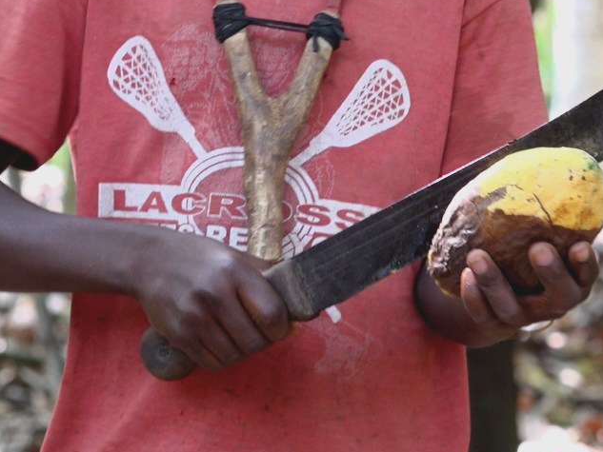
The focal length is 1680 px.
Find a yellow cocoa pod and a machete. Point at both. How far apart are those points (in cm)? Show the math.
Yellow cocoa pod: pixel (521, 214), depth ≈ 133.4 cm
Machete: pixel (588, 126), depth ≈ 141.0 cm
Offset across the image ≈ 9.9 cm
Depth offset = 141.0 - 133.4 = 7.6 cm
Distance = √(offset across the image² + depth offset²) = √(9.9² + 7.6²) = 12.5 cm
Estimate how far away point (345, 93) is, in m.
1.527
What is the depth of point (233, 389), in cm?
147.1
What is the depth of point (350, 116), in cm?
152.2
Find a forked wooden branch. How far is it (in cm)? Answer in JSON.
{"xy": [270, 133], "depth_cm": 146.3}
